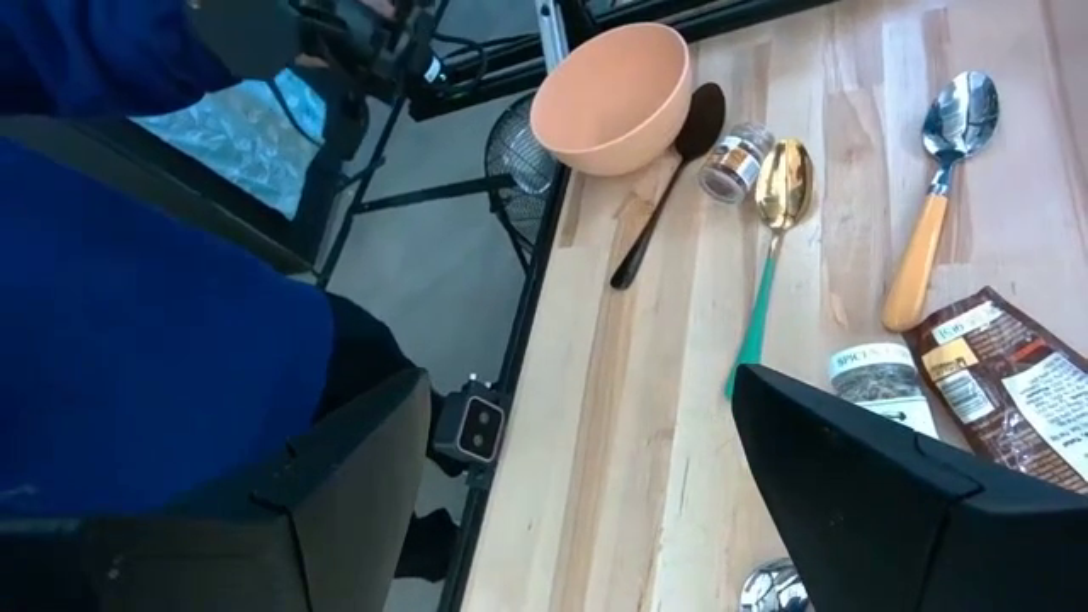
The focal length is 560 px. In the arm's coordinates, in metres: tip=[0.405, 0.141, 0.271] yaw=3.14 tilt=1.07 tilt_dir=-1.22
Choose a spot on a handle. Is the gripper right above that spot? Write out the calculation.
Handle: pixel (905, 300)
Spot straight below the gripper: (831, 579)
Error right in the picture ≈ 0.086 m
Error up in the picture ≈ 0.149 m
Picture right, in the arm's axes = (cos(yaw), sin(yaw)) = (cos(3.14), sin(3.14)) = (-1.000, 0.002)
Picture up, in the arm's axes = (-sin(yaw), cos(yaw)) = (-0.002, -1.000)
Move = error right × picture right + error up × picture up = 0.086 × (-1.000, 0.002) + 0.149 × (-0.002, -1.000) = (-0.086, -0.149) m
Goal = tip + move = (0.405, 0.141) + (-0.086, -0.149) = (0.319, -0.008) m
Length of the move = √((-0.086)² + (-0.149)²) = 0.172 m
Lined up (within 0.02 m)? 0.172 ≥ 0.02, so no
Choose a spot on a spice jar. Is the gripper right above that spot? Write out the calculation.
Spice jar: pixel (735, 162)
Spot straight below the gripper: (831, 579)
Error right in the picture ≈ 0.017 m (measured parallel to the ground, though from here the point appears left of the landing spot)
Error up in the picture ≈ 0.279 m
Picture right, in the arm's axes = (cos(yaw), sin(yaw)) = (cos(3.14), sin(3.14)) = (-1.000, 0.002)
Picture up, in the arm's axes = (-sin(yaw), cos(yaw)) = (-0.002, -1.000)
Move = error right × picture right + error up × picture up = 0.017 × (-1.000, 0.002) + 0.279 × (-0.002, -1.000) = (-0.018, -0.279) m
Goal = tip + move = (0.405, 0.141) + (-0.018, -0.279) = (0.387, -0.138) m
Length of the move = √((-0.018)² + (-0.279)²) = 0.280 m
Lined up (within 0.02 m)? 0.280 ≥ 0.02, so no
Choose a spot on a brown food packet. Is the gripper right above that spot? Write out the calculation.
Brown food packet: pixel (1003, 373)
Spot straight below the gripper: (831, 579)
Error right in the picture ≈ 0.111 m
Error up in the picture ≈ 0.085 m
Picture right, in the arm's axes = (cos(yaw), sin(yaw)) = (cos(3.14), sin(3.14)) = (-1.000, 0.002)
Picture up, in the arm's axes = (-sin(yaw), cos(yaw)) = (-0.002, -1.000)
Move = error right × picture right + error up × picture up = 0.111 × (-1.000, 0.002) + 0.085 × (-0.002, -1.000) = (-0.111, -0.085) m
Goal = tip + move = (0.405, 0.141) + (-0.111, -0.085) = (0.294, 0.056) m
Length of the move = √((-0.111)² + (-0.085)²) = 0.140 m
Lined up (within 0.02 m)? 0.140 ≥ 0.02, so no
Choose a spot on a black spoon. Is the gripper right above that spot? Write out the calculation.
Black spoon: pixel (704, 121)
Spot straight below the gripper: (831, 579)
Error right in the picture ≈ 0.000 m
Error up in the picture ≈ 0.361 m
Picture right, in the arm's axes = (cos(yaw), sin(yaw)) = (cos(3.14), sin(3.14)) = (-1.000, 0.002)
Picture up, in the arm's axes = (-sin(yaw), cos(yaw)) = (-0.002, -1.000)
Move = error right × picture right + error up × picture up = 0.000 × (-1.000, 0.002) + 0.361 × (-0.002, -1.000) = (-0.001, -0.361) m
Goal = tip + move = (0.405, 0.141) + (-0.001, -0.361) = (0.404, -0.220) m
Length of the move = √((-0.001)² + (-0.361)²) = 0.361 m
Lined up (within 0.02 m)? 0.361 ≥ 0.02, so no
